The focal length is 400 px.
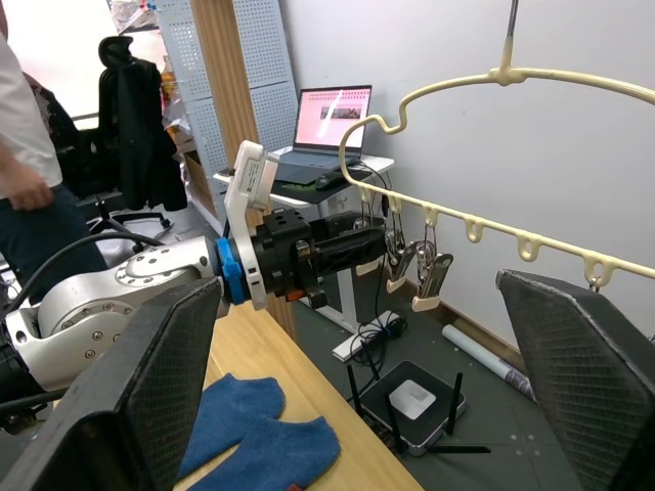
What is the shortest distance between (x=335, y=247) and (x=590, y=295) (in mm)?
229

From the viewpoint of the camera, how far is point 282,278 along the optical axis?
0.950ft

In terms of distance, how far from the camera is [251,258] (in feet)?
0.895

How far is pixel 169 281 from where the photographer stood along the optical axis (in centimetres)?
25.3

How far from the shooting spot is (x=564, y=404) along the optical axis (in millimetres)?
78

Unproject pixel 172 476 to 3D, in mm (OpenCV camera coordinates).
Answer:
(-28, 42, 73)

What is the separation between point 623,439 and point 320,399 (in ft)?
1.381

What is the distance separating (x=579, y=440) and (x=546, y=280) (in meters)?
0.033

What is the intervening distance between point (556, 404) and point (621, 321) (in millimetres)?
22

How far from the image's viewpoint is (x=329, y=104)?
4.718 feet

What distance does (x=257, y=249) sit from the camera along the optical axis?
280 mm

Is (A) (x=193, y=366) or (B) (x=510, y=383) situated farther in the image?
(B) (x=510, y=383)

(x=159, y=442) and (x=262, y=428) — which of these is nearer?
(x=159, y=442)

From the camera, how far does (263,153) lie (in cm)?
27.0

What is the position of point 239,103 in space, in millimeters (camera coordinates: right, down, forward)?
(-111, -175, 500)

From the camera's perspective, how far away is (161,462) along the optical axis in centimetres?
6.9

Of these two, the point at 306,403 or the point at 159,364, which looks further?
the point at 306,403

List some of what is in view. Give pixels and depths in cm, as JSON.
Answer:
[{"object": "router", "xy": [415, 400], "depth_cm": 117.4}, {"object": "laptop", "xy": [333, 117], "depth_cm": 142.2}, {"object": "person", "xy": [26, 153], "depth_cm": 94.7}]
